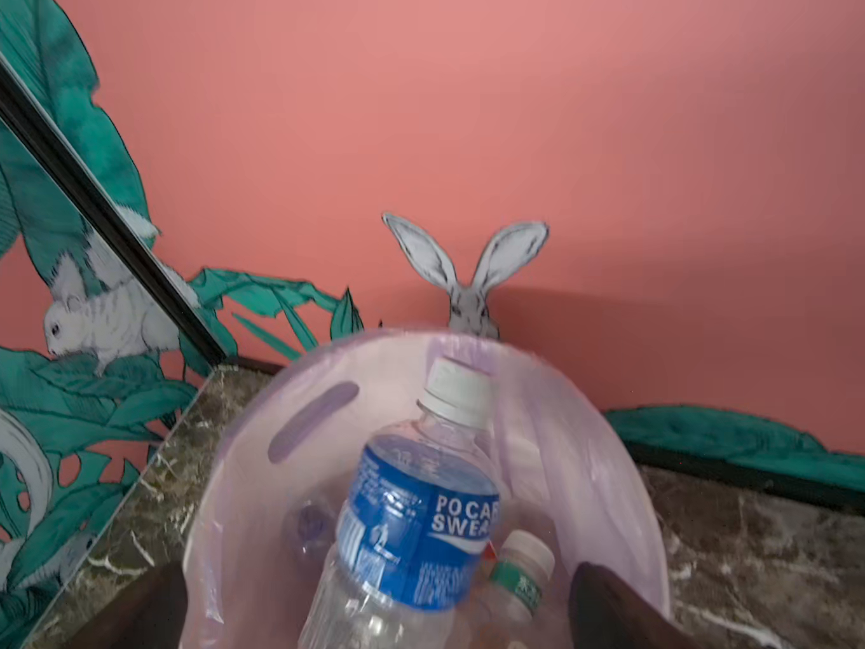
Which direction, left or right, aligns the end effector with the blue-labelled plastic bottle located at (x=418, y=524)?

right

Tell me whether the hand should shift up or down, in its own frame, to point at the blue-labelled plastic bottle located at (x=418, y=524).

down

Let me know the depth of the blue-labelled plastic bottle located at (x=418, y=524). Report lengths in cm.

20.0

